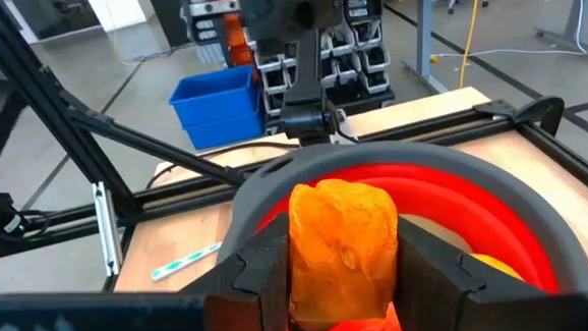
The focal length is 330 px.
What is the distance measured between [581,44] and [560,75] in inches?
17.64

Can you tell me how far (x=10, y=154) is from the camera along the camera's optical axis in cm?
309.5

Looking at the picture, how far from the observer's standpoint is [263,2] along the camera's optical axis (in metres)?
0.27

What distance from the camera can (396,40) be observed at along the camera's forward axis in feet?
10.51

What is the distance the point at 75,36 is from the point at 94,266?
4915mm

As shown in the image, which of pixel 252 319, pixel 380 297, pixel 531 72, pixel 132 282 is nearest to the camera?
pixel 252 319

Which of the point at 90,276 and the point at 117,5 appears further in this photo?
the point at 117,5

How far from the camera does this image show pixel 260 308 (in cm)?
6.0

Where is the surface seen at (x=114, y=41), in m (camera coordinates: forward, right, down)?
(4.721, -2.557, -1.767)

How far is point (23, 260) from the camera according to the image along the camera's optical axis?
1903mm

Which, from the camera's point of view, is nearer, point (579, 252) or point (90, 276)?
point (579, 252)

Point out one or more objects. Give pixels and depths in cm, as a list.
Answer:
- bowl [484,203]: 21.8 cm

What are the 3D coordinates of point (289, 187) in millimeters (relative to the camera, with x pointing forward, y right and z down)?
(253, -3, 17)

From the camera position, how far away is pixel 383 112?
0.72 meters

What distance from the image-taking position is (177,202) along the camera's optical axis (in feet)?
2.00

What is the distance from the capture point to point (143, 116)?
2.89 meters

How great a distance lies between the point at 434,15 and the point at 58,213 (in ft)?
13.17

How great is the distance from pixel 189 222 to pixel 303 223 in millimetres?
540
